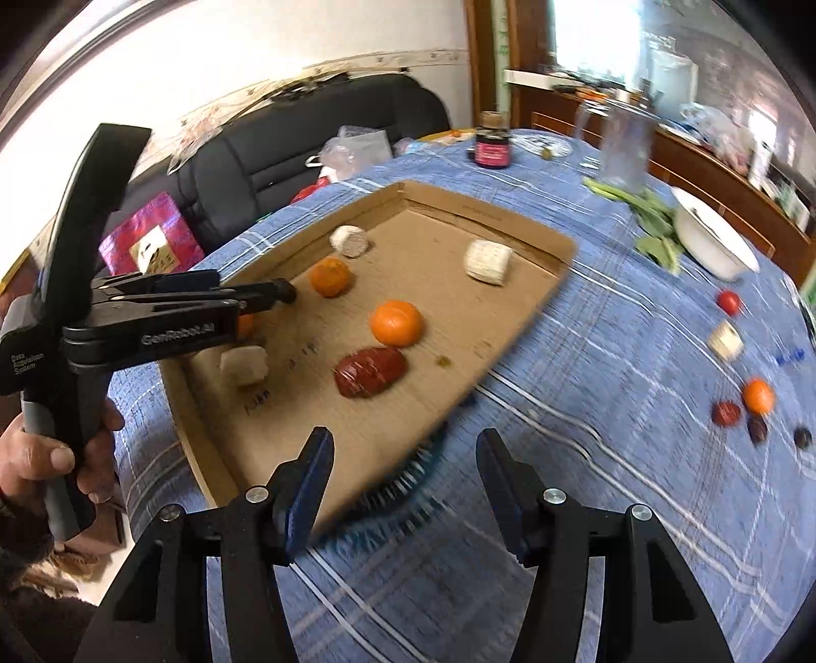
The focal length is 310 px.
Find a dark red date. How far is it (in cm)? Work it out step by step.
Pixel: (363, 374)
Edge pixels: (337, 385), (404, 356)
Apparent size = √((404 - 337)² + (385 - 356)²) = 73 px
True size ≈ 4.4 cm
Distance from the camera = focal length × true size / apparent size = 310 × 4.4 / 73 = 18.7 cm
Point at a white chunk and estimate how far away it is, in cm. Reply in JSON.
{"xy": [485, 258], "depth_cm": 22.5}
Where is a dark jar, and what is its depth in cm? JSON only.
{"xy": [491, 136], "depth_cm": 36.3}
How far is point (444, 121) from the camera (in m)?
1.107
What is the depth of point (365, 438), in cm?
17.8
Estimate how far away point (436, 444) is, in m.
0.174
